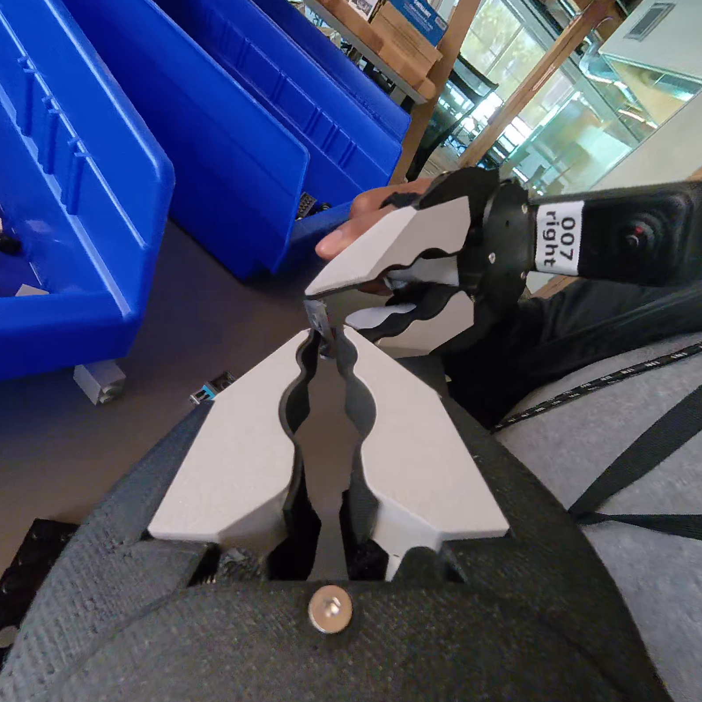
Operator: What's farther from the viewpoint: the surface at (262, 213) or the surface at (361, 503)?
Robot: the surface at (262, 213)
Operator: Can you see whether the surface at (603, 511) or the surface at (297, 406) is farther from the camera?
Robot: the surface at (603, 511)
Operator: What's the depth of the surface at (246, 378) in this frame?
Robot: 10.2 centimeters
